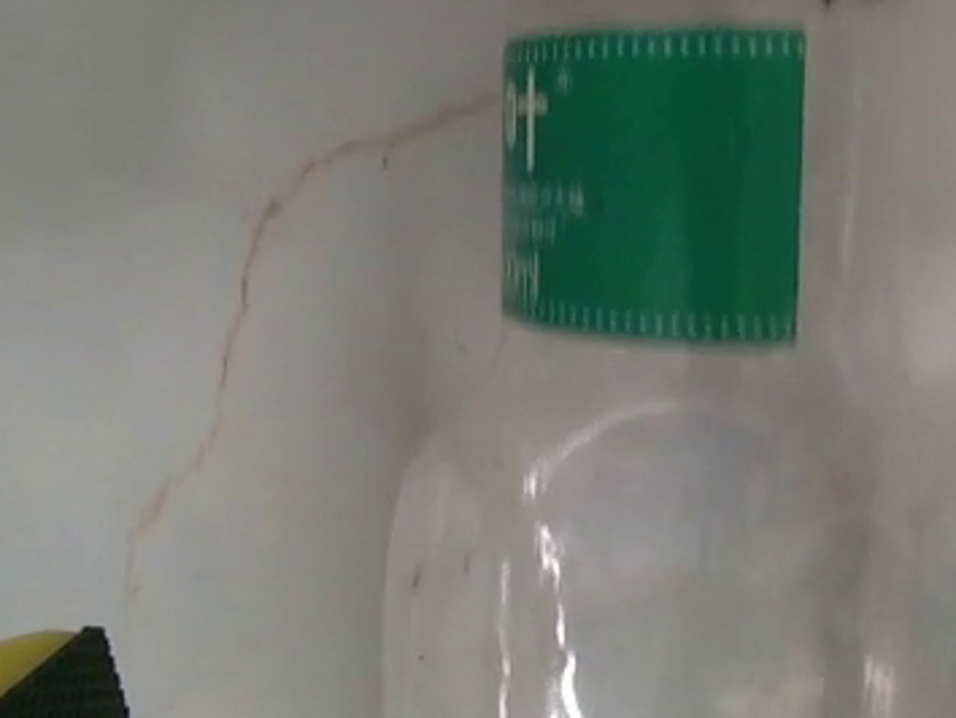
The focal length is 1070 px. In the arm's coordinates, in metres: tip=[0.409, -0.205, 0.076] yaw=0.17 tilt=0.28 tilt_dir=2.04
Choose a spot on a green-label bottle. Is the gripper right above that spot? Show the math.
Green-label bottle: pixel (660, 182)
Spot straight below the gripper: (614, 473)
Error right in the picture ~ 0.006 m
Error up in the picture ~ 0.044 m
Picture right, in the arm's axes = (cos(yaw), sin(yaw)) = (cos(0.17), sin(0.17)) = (0.986, 0.169)
Picture up, in the arm's axes = (-sin(yaw), cos(yaw)) = (-0.169, 0.986)
Move = error right * picture right + error up * picture up = 0.006 * (0.986, 0.169) + 0.044 * (-0.169, 0.986) = (-0.002, 0.044) m
New position = tip + move = (0.409, -0.205) + (-0.002, 0.044) = (0.407, -0.161) m
Length of the move = sqrt((-0.002)**2 + 0.044**2) = 0.044 m
Lined up (within 0.02 m)? 0.044 >= 0.02, so no
